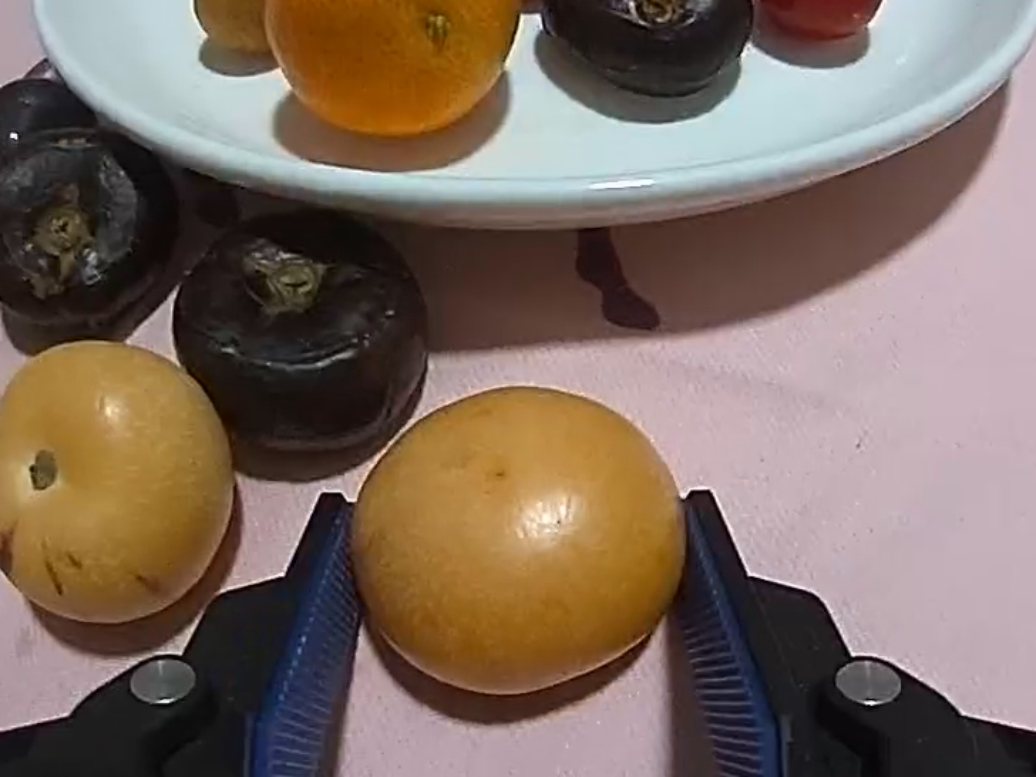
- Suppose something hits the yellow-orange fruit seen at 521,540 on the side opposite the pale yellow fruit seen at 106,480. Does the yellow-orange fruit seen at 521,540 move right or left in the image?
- left
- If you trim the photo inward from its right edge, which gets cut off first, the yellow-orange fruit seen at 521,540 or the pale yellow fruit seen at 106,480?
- the yellow-orange fruit
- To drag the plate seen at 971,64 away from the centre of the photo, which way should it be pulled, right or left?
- right
